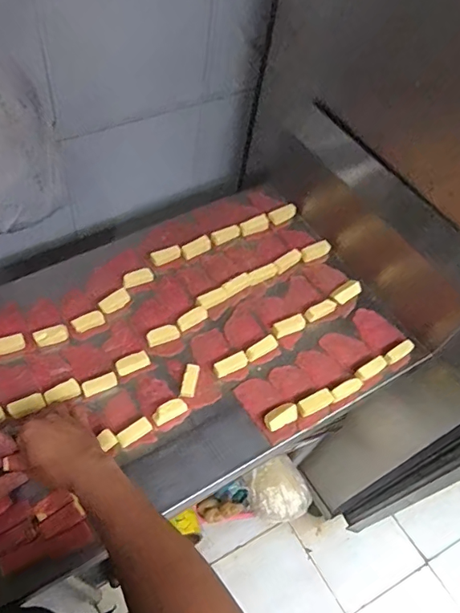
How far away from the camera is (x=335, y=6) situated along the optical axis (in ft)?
2.67

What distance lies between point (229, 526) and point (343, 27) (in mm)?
1285

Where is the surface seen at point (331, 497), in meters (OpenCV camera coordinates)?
(0.279, 0.536, 1.281)

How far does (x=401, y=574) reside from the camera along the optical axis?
1377mm

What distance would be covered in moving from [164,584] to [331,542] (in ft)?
4.05

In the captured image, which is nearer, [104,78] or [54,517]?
[54,517]

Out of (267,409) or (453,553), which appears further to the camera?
(453,553)

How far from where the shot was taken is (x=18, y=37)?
0.72 m

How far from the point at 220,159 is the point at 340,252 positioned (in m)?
0.45

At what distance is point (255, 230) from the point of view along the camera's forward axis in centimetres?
84.2

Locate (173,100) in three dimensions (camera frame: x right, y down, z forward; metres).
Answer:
(-0.120, -0.413, 1.017)

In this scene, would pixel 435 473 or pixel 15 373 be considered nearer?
pixel 15 373

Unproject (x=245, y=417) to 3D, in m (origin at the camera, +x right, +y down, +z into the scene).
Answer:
(0.020, 0.154, 0.632)

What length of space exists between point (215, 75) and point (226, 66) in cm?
2.7

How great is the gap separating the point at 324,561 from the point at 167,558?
4.005 ft

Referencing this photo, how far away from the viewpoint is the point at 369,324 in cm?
77.3

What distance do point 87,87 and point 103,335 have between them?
0.49 meters

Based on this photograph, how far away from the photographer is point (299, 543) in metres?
1.40

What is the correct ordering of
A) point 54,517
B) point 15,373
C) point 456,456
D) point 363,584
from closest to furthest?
1. point 54,517
2. point 15,373
3. point 456,456
4. point 363,584

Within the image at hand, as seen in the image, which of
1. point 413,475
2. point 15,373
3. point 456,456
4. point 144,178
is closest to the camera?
point 15,373

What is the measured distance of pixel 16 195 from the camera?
29.16 inches

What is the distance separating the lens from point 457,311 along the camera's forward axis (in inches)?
28.53

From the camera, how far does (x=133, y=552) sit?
373 mm
